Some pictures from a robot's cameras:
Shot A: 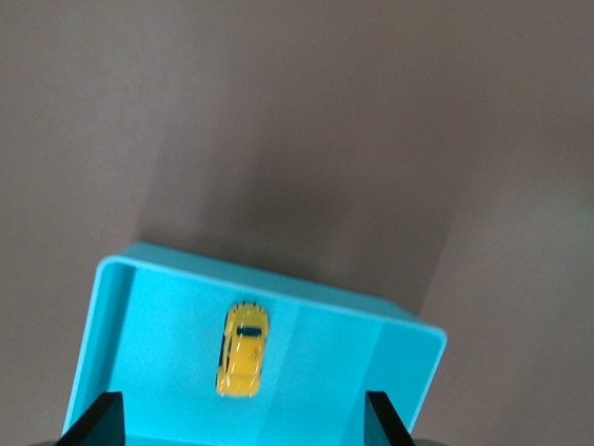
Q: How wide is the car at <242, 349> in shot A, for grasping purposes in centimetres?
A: 4.4 cm
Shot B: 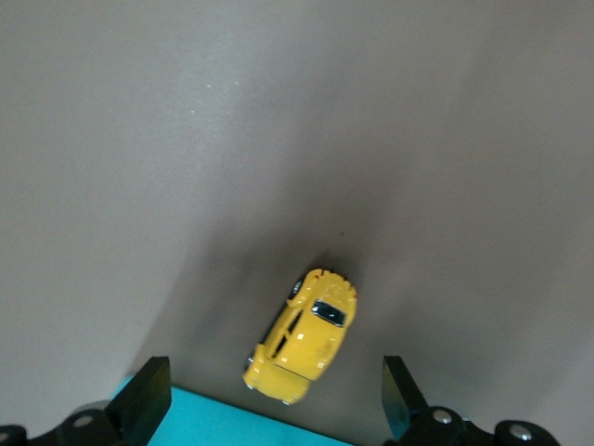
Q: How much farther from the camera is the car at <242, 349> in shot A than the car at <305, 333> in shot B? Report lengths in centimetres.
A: 17.7 cm
